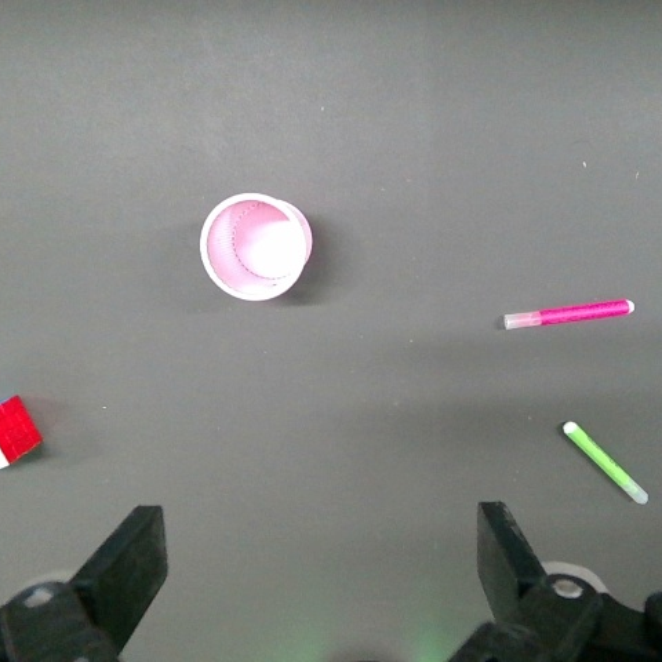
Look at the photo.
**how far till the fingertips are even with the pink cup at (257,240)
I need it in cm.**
39.1 centimetres

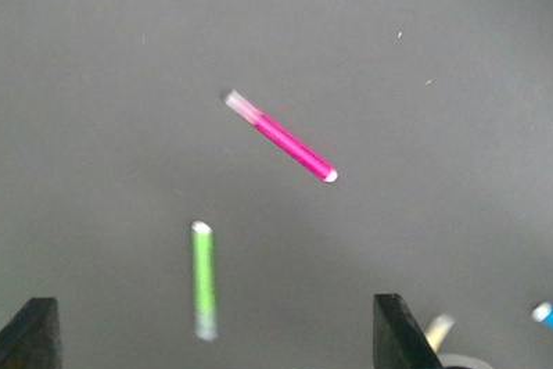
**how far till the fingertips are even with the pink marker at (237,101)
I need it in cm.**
37.4 centimetres

